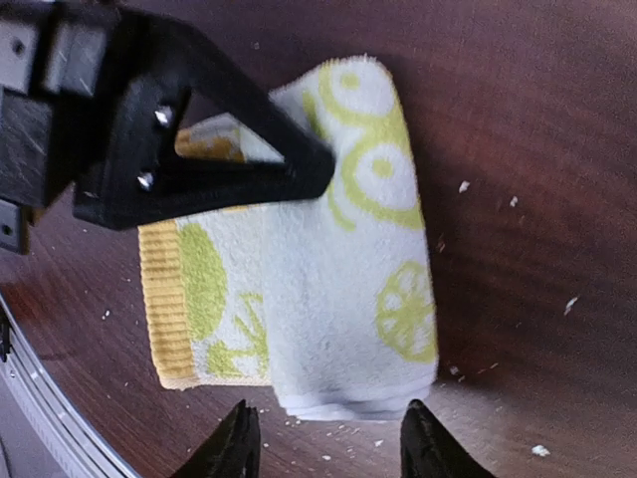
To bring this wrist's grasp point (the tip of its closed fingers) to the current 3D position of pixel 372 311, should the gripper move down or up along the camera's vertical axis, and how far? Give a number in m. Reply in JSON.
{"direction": "up", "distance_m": 0.031}

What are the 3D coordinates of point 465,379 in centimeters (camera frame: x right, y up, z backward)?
(6.0, -6.0, -12.5)

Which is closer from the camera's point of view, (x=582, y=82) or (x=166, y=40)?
(x=166, y=40)

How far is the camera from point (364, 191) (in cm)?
11.1

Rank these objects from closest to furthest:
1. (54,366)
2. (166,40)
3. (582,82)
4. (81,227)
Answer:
(166,40), (582,82), (81,227), (54,366)

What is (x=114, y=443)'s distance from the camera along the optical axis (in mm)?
204

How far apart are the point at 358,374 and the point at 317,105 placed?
97mm

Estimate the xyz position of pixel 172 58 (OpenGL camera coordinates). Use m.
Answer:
(-0.039, 0.046, -0.073)

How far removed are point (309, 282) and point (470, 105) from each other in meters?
0.098

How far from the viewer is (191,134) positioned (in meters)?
0.145

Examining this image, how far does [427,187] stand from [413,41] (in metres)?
0.070

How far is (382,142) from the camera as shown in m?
0.112

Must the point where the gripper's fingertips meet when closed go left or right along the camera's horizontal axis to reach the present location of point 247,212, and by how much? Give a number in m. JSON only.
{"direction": "left", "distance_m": 0.034}

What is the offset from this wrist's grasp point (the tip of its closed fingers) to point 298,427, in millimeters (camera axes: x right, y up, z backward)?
(-14, -40, -58)

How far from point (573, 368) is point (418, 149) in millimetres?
116

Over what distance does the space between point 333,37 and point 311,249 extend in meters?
0.108

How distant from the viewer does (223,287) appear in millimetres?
143

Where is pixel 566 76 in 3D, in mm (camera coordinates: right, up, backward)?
(107, 71, -110)

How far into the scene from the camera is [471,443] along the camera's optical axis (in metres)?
0.122

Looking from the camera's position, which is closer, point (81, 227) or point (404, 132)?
point (404, 132)

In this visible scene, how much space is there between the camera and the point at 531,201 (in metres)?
0.118

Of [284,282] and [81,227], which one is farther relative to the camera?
[81,227]

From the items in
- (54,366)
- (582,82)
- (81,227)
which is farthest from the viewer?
(54,366)

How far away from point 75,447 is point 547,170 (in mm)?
432

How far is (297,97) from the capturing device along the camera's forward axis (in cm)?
12.6

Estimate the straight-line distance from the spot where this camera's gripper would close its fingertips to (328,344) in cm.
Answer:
2.6

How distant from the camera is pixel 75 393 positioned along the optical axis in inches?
8.78
